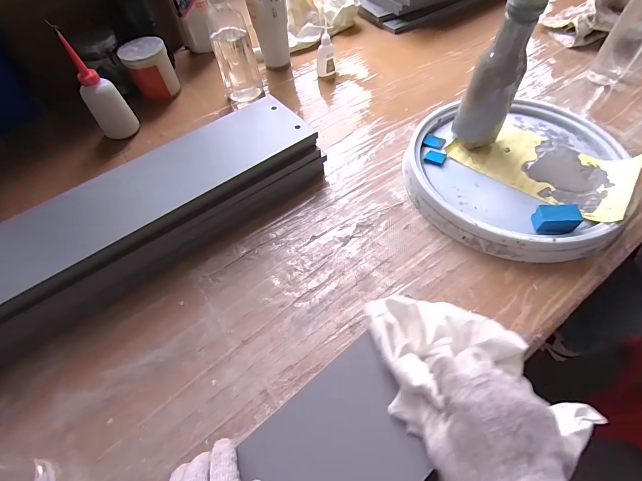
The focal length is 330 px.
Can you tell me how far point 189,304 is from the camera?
1.375 ft

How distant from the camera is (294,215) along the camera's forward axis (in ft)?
1.62

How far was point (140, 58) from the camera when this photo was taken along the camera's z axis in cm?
61.6

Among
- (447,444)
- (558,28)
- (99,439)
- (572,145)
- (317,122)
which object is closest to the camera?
(447,444)

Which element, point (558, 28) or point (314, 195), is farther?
point (558, 28)

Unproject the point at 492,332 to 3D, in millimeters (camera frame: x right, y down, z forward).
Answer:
(162, 87, 316)

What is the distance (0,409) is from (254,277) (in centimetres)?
30.1

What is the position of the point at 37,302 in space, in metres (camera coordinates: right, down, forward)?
(-0.325, 0.072, 0.383)

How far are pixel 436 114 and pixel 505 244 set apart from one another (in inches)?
10.02

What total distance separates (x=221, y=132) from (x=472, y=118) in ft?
1.32

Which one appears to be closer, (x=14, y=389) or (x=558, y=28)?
(x=14, y=389)

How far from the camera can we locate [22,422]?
35.3 cm

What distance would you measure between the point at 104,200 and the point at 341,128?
16.18 inches

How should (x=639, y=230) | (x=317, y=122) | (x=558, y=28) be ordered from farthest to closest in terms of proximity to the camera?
(x=558, y=28)
(x=317, y=122)
(x=639, y=230)

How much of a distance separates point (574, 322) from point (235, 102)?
0.94 metres

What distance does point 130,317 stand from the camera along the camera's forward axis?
0.42m

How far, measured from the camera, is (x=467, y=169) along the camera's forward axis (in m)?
0.49

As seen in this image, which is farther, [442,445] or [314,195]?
[314,195]

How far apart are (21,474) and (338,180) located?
0.48 m

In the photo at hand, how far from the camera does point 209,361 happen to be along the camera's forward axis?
0.38 metres

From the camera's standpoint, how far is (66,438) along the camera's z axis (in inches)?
13.32

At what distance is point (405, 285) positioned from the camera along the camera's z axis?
41.1 centimetres

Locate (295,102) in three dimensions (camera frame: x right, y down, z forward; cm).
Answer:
(-5.9, -32.3, 78.2)
